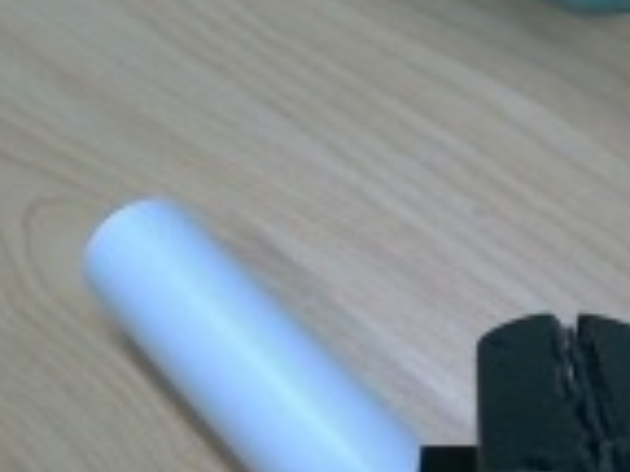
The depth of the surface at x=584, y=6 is 230 mm.
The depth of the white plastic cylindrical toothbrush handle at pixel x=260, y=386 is 169 mm.
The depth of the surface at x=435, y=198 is 209 mm.
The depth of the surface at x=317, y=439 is 159 mm.
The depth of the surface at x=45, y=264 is 231 mm.
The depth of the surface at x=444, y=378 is 182 mm.
